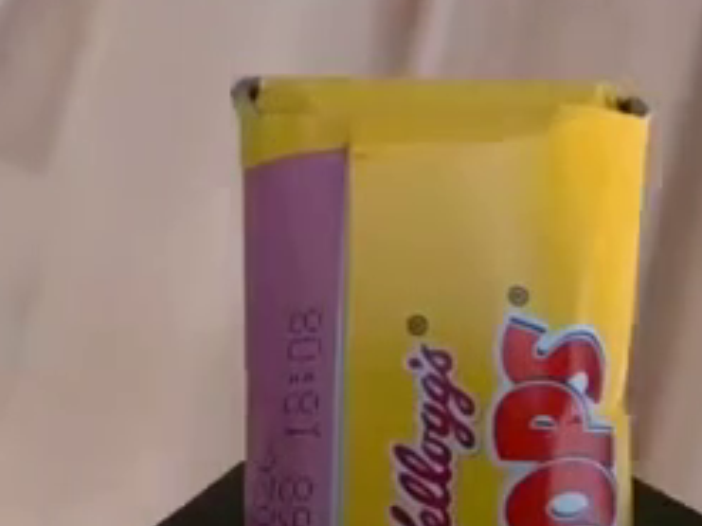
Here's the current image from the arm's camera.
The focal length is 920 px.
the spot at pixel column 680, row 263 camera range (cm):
29.6
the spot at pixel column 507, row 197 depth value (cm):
7.7
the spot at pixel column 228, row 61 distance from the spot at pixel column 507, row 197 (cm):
21.6
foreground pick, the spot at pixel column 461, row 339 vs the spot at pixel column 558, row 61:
spot at pixel column 461, row 339
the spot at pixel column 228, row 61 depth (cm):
28.0
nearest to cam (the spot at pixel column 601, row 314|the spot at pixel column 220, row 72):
spot at pixel column 601, row 314
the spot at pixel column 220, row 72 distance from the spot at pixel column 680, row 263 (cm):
15.6
